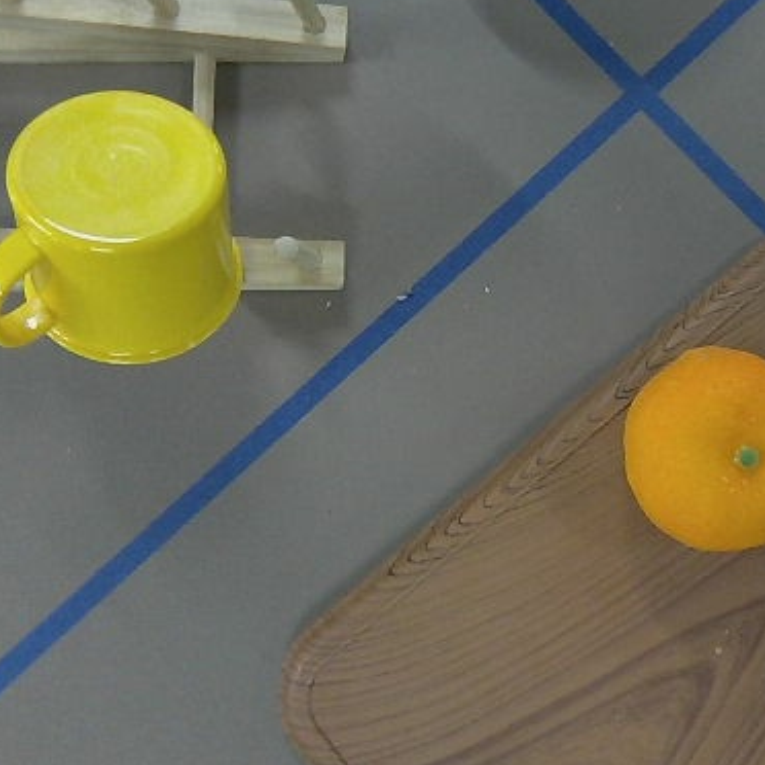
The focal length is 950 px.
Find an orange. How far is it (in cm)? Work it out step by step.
Pixel: (724, 439)
Edges: (725, 348), (725, 550)
Apparent size = 550 - 348 = 202 px
Real size ≈ 7.1 cm
Depth = focal length · real size / apparent size = 950 · 7.1 / 202 = 33.4 cm
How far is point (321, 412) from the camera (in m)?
0.40
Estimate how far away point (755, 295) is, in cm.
39.2
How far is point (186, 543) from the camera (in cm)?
39.2
